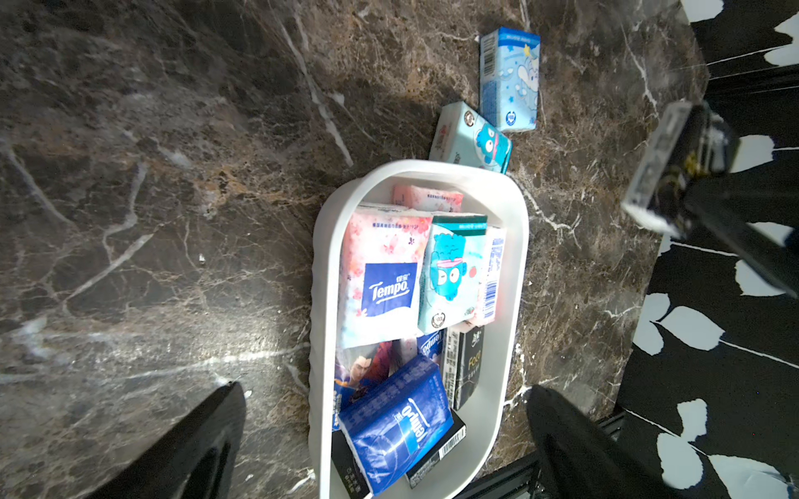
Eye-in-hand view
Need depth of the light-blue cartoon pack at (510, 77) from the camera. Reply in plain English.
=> Roughly 23.1 centimeters from the viewpoint.
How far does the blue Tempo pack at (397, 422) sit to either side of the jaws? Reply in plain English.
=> For the blue Tempo pack at (397, 422): 0.3 centimeters to the right.
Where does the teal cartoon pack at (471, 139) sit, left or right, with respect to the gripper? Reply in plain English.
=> Confirmed: right.
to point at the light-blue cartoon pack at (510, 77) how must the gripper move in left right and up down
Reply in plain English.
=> Go 9.8 centimeters to the right and 9.7 centimeters up.
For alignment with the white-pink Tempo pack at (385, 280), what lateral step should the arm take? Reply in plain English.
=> Approximately 0.4 centimeters to the left.
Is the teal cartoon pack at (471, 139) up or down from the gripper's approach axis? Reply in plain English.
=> In the end effector's frame, the vertical direction toward the teal cartoon pack at (471, 139) is up.
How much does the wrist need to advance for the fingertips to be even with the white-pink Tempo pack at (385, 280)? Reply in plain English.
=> Around 6.7 centimeters forward.
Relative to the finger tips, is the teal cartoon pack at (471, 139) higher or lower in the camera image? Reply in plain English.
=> The teal cartoon pack at (471, 139) is higher in the camera image.
